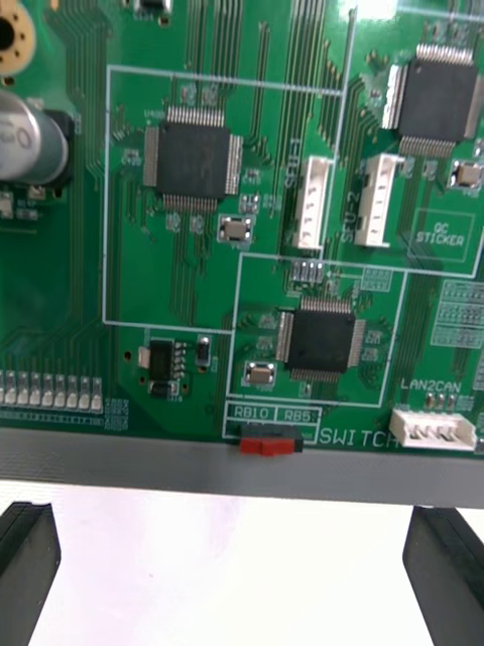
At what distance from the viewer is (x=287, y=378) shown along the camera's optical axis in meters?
0.07

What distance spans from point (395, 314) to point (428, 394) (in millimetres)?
16

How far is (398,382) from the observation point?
66mm

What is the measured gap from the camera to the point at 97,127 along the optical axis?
54 millimetres

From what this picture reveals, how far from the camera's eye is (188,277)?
6.0 cm

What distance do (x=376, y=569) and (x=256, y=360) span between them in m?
0.26

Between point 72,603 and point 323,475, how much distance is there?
0.882 feet

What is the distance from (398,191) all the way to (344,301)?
0.70 inches

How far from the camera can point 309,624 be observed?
0.26m

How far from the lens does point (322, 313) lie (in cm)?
6.1

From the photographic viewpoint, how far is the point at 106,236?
0.06 meters

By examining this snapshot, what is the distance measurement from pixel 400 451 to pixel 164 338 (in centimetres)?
4.6

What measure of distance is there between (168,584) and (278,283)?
264 mm

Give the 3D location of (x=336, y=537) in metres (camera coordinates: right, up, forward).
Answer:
(0.062, -0.133, 0.246)

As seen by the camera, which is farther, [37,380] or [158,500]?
[158,500]

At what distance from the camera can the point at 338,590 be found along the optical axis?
25.5cm

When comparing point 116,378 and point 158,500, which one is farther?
point 158,500

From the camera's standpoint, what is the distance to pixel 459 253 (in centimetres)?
6.0

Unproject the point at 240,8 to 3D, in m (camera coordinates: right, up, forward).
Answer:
(0.001, 0.041, 0.051)

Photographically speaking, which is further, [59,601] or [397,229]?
[59,601]

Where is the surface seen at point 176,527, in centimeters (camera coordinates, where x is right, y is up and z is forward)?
(-3.6, -12.5, 24.1)
